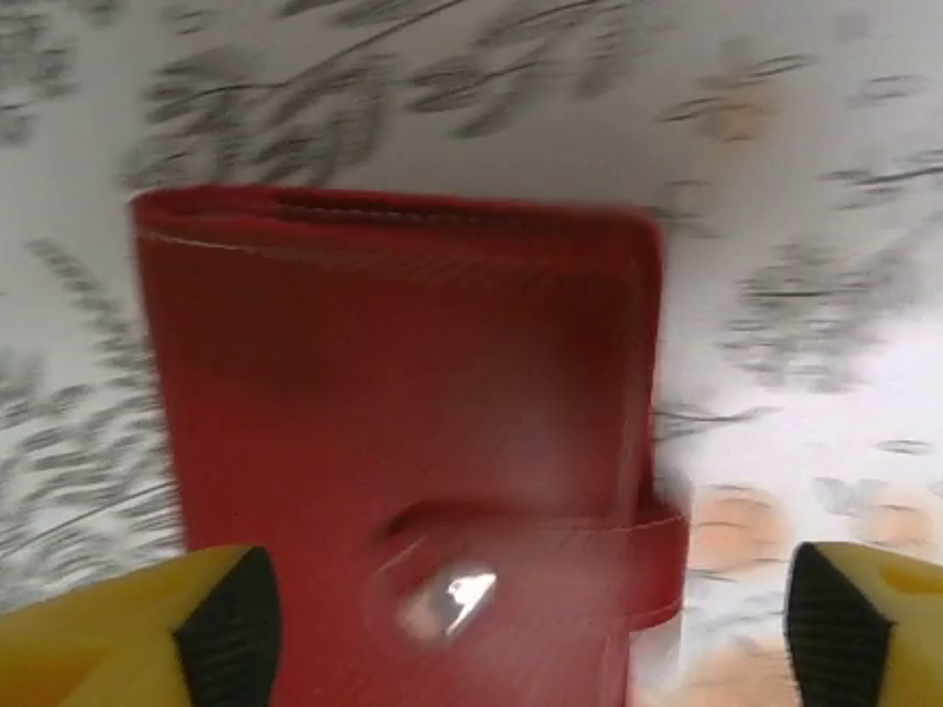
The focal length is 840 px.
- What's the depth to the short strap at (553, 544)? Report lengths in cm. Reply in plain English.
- The distance from the camera to the short strap at (553, 544) is 12.3 centimeters.
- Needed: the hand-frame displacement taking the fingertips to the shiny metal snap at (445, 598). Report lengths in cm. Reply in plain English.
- The arm brings its fingertips to the shiny metal snap at (445, 598) by translating the gripper 1.3 centimeters left, 2.8 centimeters down and 2.4 centimeters forward.
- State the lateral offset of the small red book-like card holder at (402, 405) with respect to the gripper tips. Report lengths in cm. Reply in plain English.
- The sideways correction needed to align the end effector with the small red book-like card holder at (402, 405) is 1.8 centimeters left.
